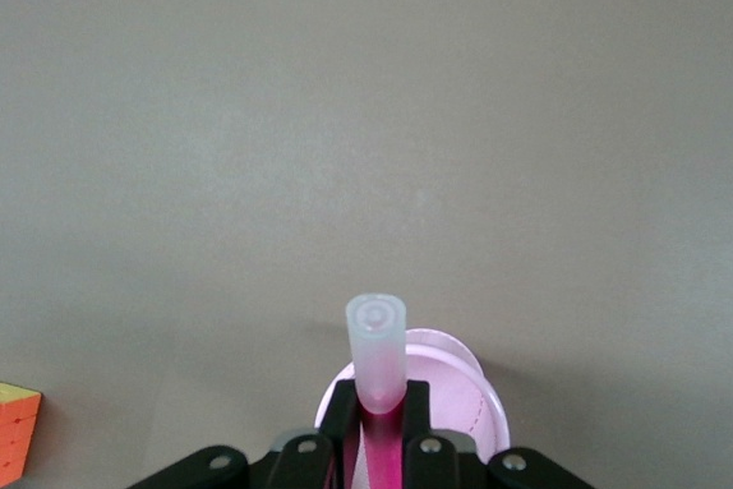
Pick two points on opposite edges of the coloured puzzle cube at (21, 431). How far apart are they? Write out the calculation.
True size ≈ 6.1 cm
Edge pixels: (21, 387), (21, 476)
Size in pixels = 476 - 387 = 89 px
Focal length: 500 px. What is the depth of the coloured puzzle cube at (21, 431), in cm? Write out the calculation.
Depth = focal length · true size / size in pixels = 500 · 6.1 / 89 = 34.3 cm
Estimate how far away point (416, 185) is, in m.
0.33
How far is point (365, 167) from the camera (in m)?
0.33
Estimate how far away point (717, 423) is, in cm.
30.7
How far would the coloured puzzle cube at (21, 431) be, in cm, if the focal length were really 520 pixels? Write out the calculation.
Depth = focal length · true size / size in pixels = 520 · 6.1 / 89 = 35.6 cm
